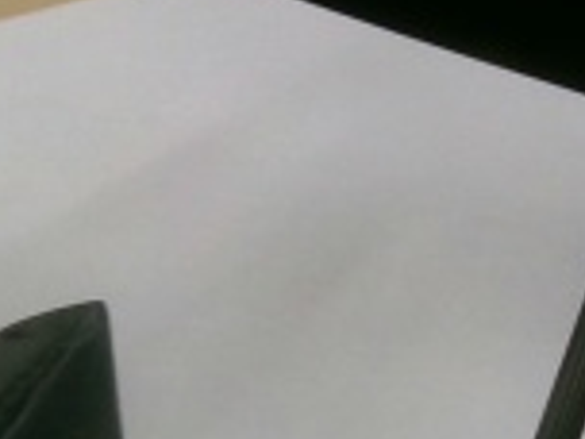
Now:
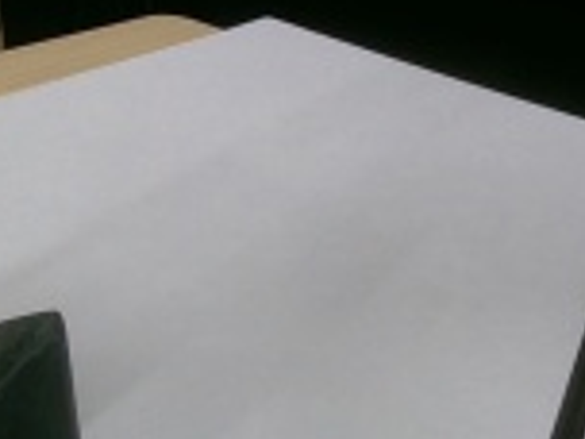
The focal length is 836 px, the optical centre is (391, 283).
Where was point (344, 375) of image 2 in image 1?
[280, 357]
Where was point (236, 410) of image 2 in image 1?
[160, 396]
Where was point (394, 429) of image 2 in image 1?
[334, 417]
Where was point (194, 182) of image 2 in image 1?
[120, 143]
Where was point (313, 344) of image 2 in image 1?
[247, 322]
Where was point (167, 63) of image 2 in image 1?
[94, 14]
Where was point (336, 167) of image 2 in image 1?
[277, 130]
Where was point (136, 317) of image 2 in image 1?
[50, 292]
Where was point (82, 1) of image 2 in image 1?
out of view
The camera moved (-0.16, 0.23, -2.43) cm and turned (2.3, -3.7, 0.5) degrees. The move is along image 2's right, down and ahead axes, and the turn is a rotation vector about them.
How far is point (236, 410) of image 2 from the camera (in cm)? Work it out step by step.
In image 1: (160, 396)
Lens distortion: small
With the camera's turn undone = (160, 396) rotated by (-2.3, 3.7, -0.5) degrees = (217, 430)
Shift in y = 430 - 410 = 20 px
Pixels from centre = 430 - 283 = 147 px
Depth = (focal length * move down - pixels from centre * move ahead) / shift = (836 * 0.23 - 147 * (-2.43)) / 20 = (192.28 - (-357.21)) / 20 = 549.49 / 20 = 27.5 cm
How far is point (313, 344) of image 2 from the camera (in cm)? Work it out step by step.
In image 1: (247, 322)
Lens distortion: small
With the camera's turn undone = (247, 322) rotated by (-2.3, 3.7, -0.5) degrees = (302, 356)
Shift in y = 356 - 344 = 12 px
Pixels from centre = 356 - 283 = 73 px
Depth = (focal length * move down - pixels from centre * move ahead) / shift = (836 * 0.23 - 73 * (-2.43)) / 12 = (192.28 - (-177.39)) / 12 = 369.67 / 12 = 30.8 cm
